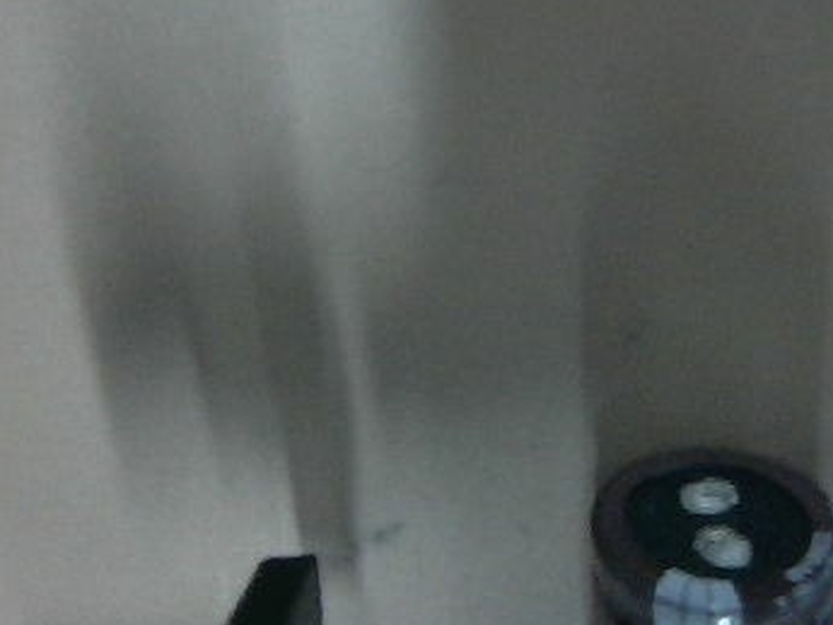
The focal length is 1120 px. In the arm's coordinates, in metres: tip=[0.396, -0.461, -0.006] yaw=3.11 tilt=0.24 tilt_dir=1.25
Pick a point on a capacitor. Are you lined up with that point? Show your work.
Capacitor: pixel (718, 609)
Where the gripper would land: (653, 576)
Gap right in the picture ~ 0.006 m
Gap up in the picture ~ 0.024 m (measured in the arm's xy plane; from this camera angle, the point appears below the landing spot)
Picture right, in the arm's axes = (cos(yaw), sin(yaw)) = (cos(3.11), sin(3.11)) = (-1.000, 0.032)
Picture up, in the arm's axes = (-sin(yaw), cos(yaw)) = (-0.032, -1.000)
Move = gap right * picture right + gap up * picture up = 0.006 * (-1.000, 0.032) + 0.024 * (-0.032, -1.000) = (-0.007, -0.024) m
New position = tip + move = (0.396, -0.461) + (-0.007, -0.024) = (0.389, -0.485) m
Length of the move = sqrt((-0.007)**2 + (-0.024)**2) = 0.025 m
Lined up (within 0.02 m)? 0.025 >= 0.02, so no
